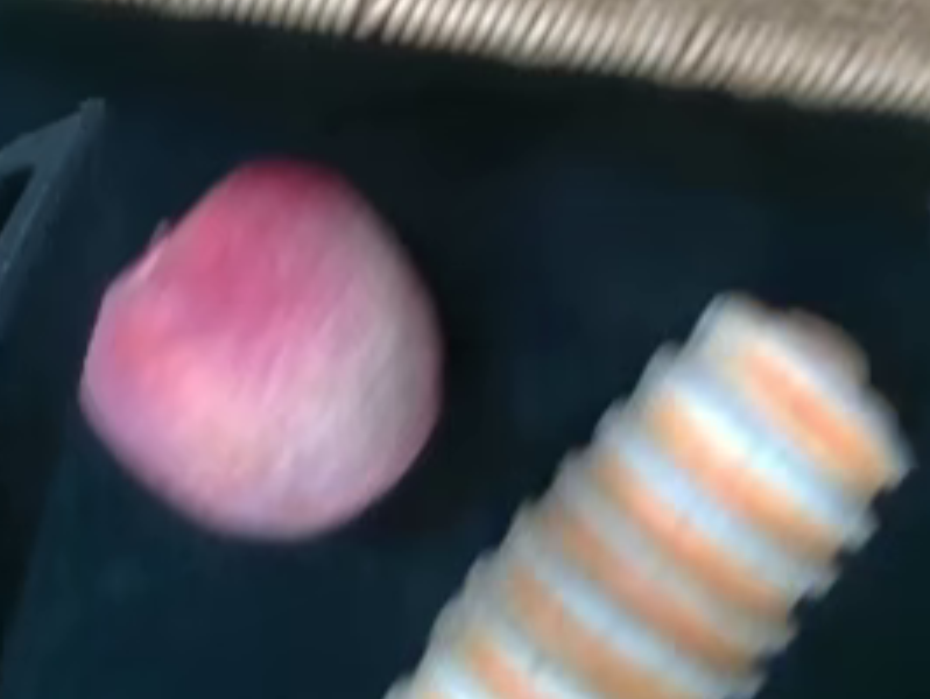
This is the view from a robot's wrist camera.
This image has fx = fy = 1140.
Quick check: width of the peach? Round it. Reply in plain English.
Roughly 3 in.
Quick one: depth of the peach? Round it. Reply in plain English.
Somewhere near 8 in.
